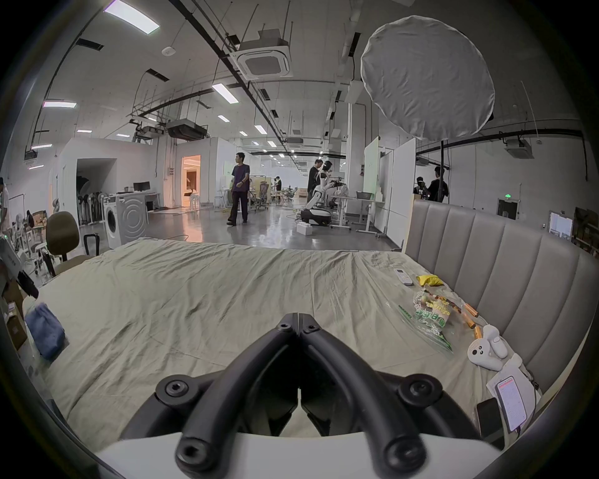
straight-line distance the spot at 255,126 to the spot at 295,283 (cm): 780.5
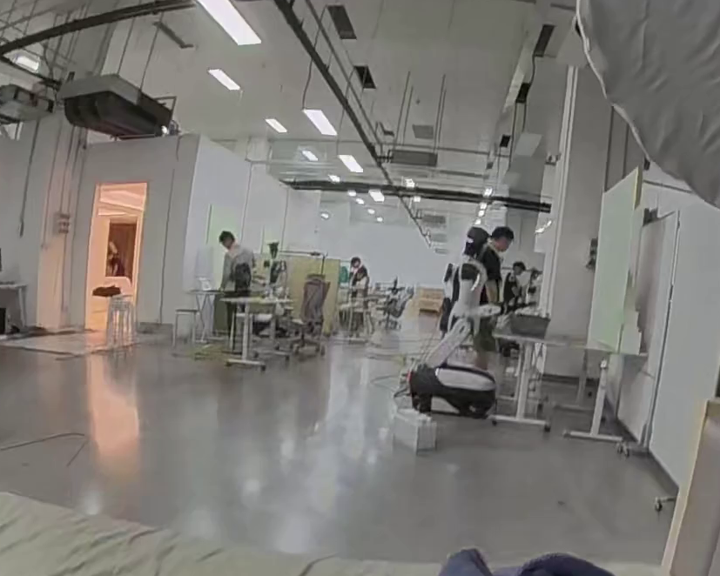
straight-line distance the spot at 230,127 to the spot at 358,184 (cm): 252.2
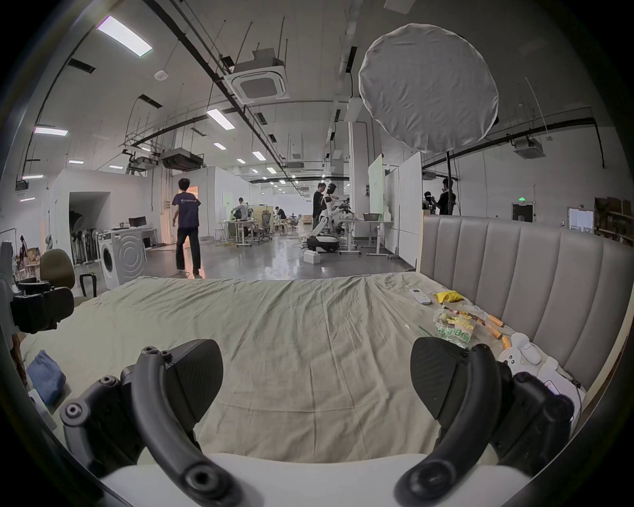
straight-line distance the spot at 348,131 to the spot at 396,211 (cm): 450.7
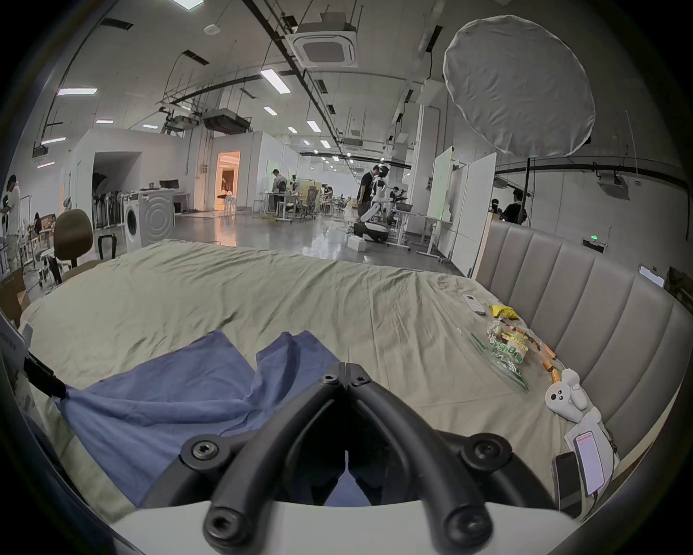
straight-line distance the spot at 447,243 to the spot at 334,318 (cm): 362.6
